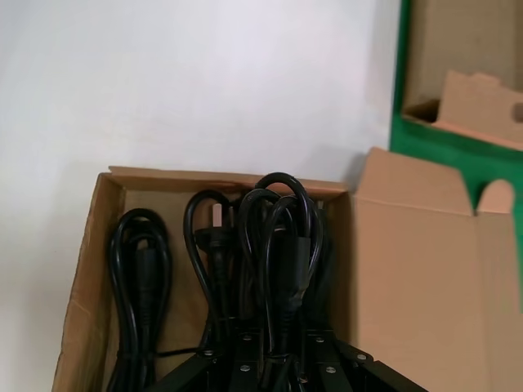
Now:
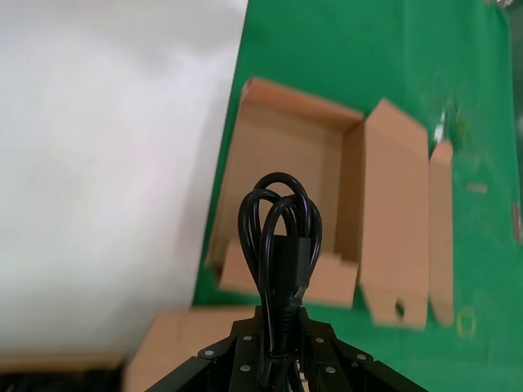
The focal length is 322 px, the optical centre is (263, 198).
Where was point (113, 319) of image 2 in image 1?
[308, 166]
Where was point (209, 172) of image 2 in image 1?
[392, 15]
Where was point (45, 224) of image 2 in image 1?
[231, 60]
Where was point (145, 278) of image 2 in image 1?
[337, 125]
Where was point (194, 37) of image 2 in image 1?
out of view
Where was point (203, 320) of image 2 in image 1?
[411, 169]
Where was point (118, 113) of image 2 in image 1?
out of view
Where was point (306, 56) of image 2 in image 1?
out of view
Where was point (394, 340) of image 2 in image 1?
out of view
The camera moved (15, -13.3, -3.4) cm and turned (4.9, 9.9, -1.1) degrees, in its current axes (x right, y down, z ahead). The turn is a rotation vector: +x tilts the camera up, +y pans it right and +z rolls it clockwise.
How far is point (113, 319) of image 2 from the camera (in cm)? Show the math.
In image 1: (308, 166)
Lens distortion: small
Corrected for the turn = (308, 166) rotated by (-4.9, -9.9, 1.1) degrees = (252, 194)
Shift in x = 252 - 113 = 139 px
Pixels from centre = 252 - 263 = -11 px
Depth = (focal length * move right - pixels from centre * move ahead) / shift = (322 * 15 - (-11) * (-3.4)) / 139 = (4830 - 37.4) / 139 = 4792.6 / 139 = 34.5 cm
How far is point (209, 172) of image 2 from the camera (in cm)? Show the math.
In image 1: (392, 15)
Lens distortion: small
Corrected for the turn = (392, 15) rotated by (-4.9, -9.9, 1.1) degrees = (330, 60)
Shift in x = 330 - 209 = 121 px
Pixels from centre = 330 - 263 = 67 px
Depth = (focal length * move right - pixels from centre * move ahead) / shift = (322 * 15 - 67 * (-3.4)) / 121 = (4830 - (-227.8)) / 121 = 5057.8 / 121 = 41.8 cm
